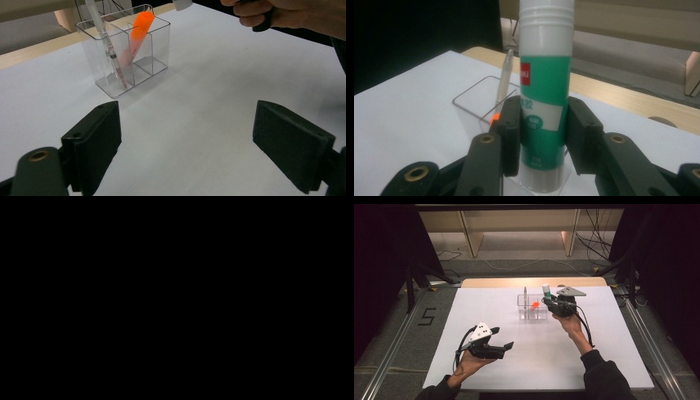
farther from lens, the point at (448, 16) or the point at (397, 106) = The point at (448, 16).
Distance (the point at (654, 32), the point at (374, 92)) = 159 centimetres.
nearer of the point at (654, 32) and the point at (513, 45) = The point at (654, 32).
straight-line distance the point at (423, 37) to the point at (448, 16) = 21 centimetres.
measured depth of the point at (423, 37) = 104 centimetres.
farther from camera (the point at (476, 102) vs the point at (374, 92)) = The point at (374, 92).
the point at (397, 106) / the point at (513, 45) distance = 189 centimetres.
